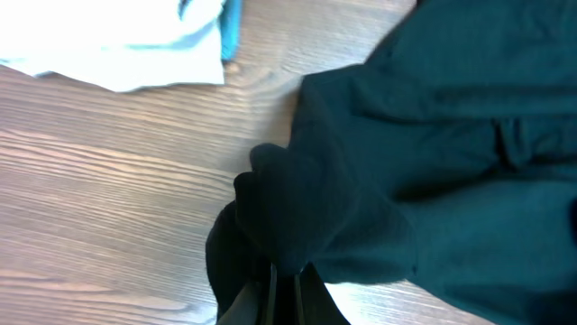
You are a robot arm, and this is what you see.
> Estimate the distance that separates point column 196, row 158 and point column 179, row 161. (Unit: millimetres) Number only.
20
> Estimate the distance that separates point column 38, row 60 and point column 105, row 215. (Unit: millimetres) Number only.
175
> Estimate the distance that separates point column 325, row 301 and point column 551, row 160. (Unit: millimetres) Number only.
379
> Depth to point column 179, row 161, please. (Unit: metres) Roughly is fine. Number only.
0.34
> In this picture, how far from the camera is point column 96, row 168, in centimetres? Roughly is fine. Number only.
34
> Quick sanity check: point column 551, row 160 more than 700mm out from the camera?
Nope.
